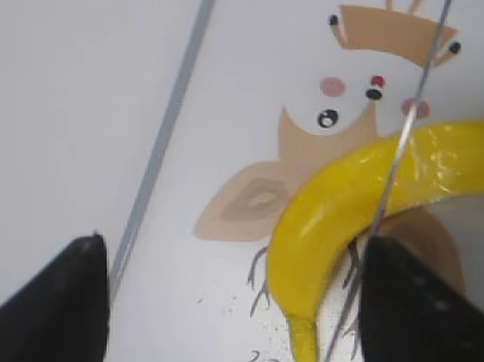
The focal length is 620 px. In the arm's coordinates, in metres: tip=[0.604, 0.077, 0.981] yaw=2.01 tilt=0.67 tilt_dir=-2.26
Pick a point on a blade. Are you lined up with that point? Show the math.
Blade: at (399, 158)
Spot straight below the gripper: (358, 279)
Gap right in the picture ≈ 0.025 m
Gap up in the picture ≈ 0.055 m
Picture right, in the arm's axes = (cos(yaw), sin(yaw)) = (cos(2.01), sin(2.01)) = (-0.425, 0.905)
Picture up, in the arm's axes = (-sin(yaw), cos(yaw)) = (-0.905, -0.425)
Move = gap right × picture right + gap up × picture up = 0.025 × (-0.425, 0.905) + 0.055 × (-0.905, -0.425) = (-0.060, -0.001) m
New position = tip + move = (0.604, 0.077) + (-0.060, -0.001) = (0.544, 0.076) m
Length of the move = √((-0.060)² + (-0.001)²) = 0.060 m
Lined up (within 0.02 m)? 0.060 ≥ 0.02, so no
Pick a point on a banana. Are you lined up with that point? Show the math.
Banana: at (421, 182)
Spot straight below the gripper: (358, 279)
Gap right in the picture ≈ 0.033 m
Gap up in the picture ≈ 0.044 m
Picture right, in the arm's axes = (cos(yaw), sin(yaw)) = (cos(2.01), sin(2.01)) = (-0.425, 0.905)
Picture up, in the arm's axes = (-sin(yaw), cos(yaw)) = (-0.905, -0.425)
Move = gap right × picture right + gap up × picture up = 0.033 × (-0.425, 0.905) + 0.044 × (-0.905, -0.425) = (-0.054, 0.011) m
New position = tip + move = (0.604, 0.077) + (-0.054, 0.011) = (0.550, 0.088) m
Length of the move = √((-0.054)² + 0.011²) = 0.055 m
Lined up (within 0.02 m)? 0.055 ≥ 0.02, so no
